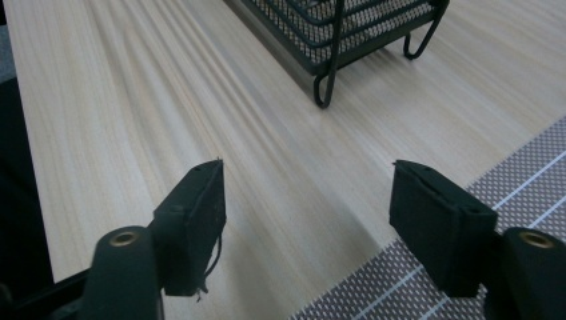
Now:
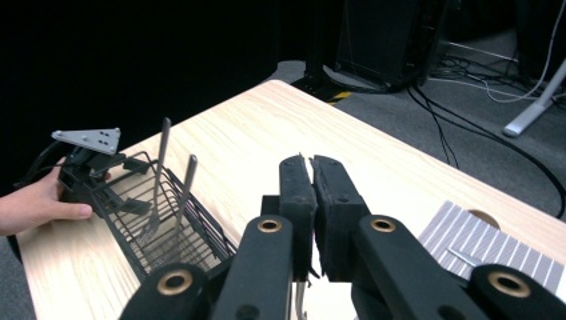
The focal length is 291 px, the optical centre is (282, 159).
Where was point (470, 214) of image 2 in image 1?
out of view
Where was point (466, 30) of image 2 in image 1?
out of view
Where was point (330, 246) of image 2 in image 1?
on the gripper
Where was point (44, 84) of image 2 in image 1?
out of view
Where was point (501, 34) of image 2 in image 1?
out of view
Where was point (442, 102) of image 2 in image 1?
out of view
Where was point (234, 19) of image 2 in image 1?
out of view
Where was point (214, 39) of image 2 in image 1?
out of view
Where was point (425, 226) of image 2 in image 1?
out of view
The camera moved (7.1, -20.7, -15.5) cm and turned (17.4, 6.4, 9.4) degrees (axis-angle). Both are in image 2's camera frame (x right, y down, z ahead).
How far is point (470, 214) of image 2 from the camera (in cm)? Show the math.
Match in image 1: out of view, so can't triangulate
Depth ≈ 43.3 cm
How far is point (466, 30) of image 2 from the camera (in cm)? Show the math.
Match in image 1: out of view, so can't triangulate
Depth ≈ 201.0 cm
